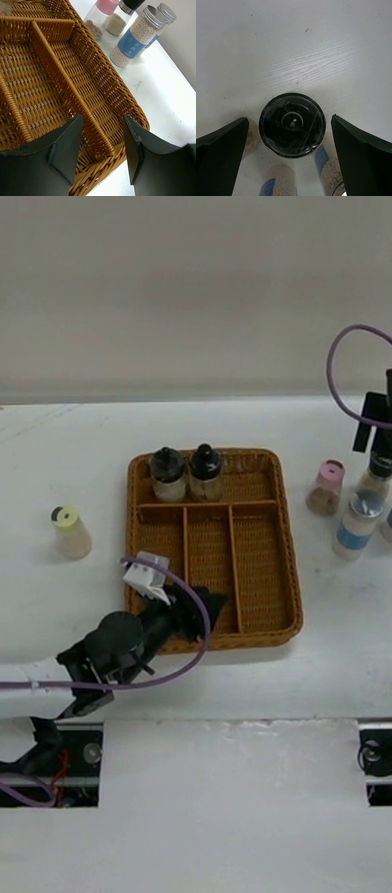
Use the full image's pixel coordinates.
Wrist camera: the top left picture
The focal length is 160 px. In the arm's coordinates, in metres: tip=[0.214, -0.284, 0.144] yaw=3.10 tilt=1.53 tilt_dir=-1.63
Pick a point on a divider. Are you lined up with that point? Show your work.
Divider: pixel (57, 77)
Spot straight below the gripper: (60, 154)
Gap right in the picture ≈ -0.038 m
Gap up in the picture ≈ 0.110 m
Picture right, in the arm's axes = (cos(yaw), sin(yaw)) = (cos(3.10), sin(3.10)) = (-0.999, 0.042)
Picture up, in the arm's axes = (-sin(yaw), cos(yaw)) = (-0.042, -0.999)
Move = gap right × picture right + gap up × picture up = -0.038 × (-0.999, 0.042) + 0.110 × (-0.042, -0.999) = (0.033, -0.111) m
Target = tip + move = (0.214, -0.284) + (0.033, -0.111) = (0.247, -0.395) m
Distance to move = √(0.033² + (-0.111)²) = 0.116 m
Lined up (within 0.02 m)? 0.116 ≥ 0.02, so no
